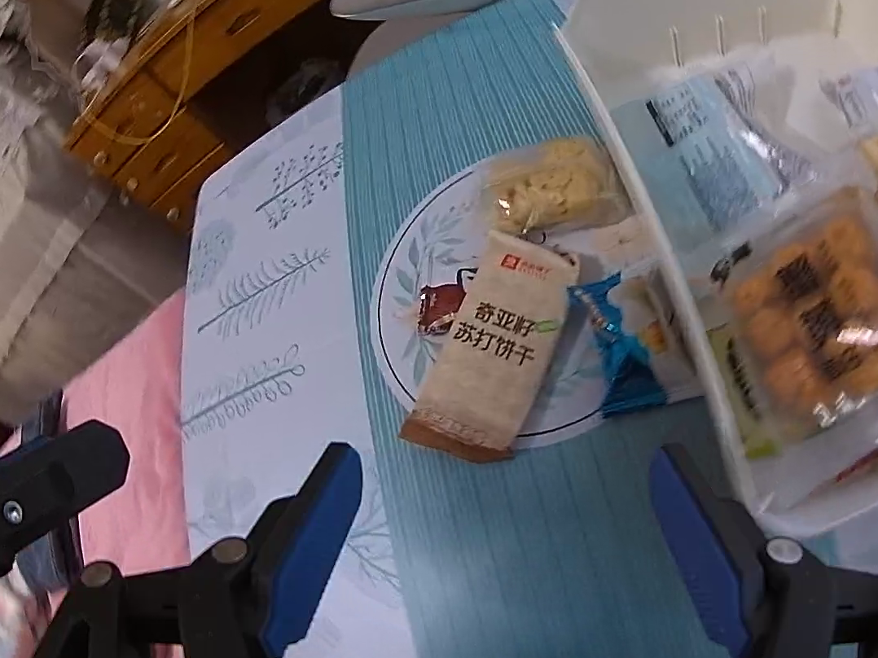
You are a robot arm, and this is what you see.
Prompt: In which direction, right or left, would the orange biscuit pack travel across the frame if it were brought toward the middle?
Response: left

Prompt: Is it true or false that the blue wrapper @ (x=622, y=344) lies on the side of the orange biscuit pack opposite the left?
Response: false

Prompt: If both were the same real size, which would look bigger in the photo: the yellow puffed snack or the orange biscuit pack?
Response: the orange biscuit pack

